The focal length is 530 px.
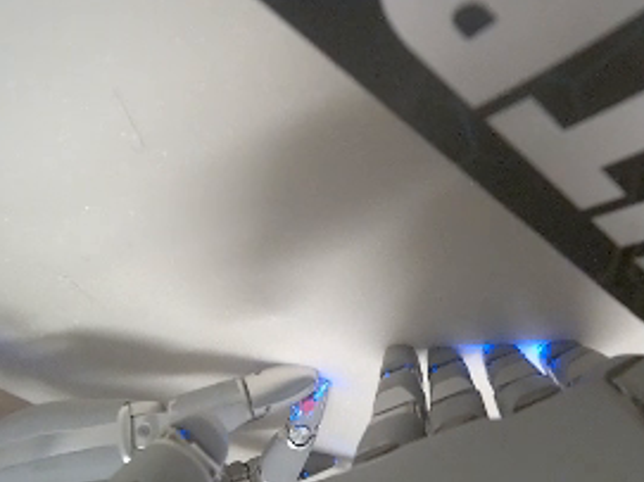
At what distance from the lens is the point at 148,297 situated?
240 mm

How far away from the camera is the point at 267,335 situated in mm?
234

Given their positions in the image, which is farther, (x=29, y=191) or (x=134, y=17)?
(x=29, y=191)

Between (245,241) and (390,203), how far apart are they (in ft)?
0.188

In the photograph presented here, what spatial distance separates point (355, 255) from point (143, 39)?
79 mm

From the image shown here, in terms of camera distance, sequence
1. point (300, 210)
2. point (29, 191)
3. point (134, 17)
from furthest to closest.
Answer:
1. point (29, 191)
2. point (300, 210)
3. point (134, 17)

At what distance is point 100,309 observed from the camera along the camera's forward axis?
0.261 m

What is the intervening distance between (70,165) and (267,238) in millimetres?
62

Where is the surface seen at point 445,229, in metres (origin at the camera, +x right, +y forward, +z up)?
(0.038, 0.155, 0.003)

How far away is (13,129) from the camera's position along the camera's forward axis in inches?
7.32

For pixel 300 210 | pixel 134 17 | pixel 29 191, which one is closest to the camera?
pixel 134 17

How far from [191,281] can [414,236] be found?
0.097m

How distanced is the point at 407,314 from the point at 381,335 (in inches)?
0.76

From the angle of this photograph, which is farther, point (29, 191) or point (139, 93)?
point (29, 191)

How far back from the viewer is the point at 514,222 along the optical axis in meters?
0.145

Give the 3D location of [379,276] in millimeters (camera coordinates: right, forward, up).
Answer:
(21, 181, -11)

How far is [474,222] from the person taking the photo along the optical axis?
0.149 m

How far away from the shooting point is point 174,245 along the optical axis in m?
0.205

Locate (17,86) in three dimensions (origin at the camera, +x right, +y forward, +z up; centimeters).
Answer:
(-7.9, 17.2, 3.7)

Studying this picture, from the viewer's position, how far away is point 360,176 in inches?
6.00

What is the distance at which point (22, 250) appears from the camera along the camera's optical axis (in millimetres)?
241

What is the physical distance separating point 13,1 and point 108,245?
0.087 meters

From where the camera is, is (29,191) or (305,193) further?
(29,191)
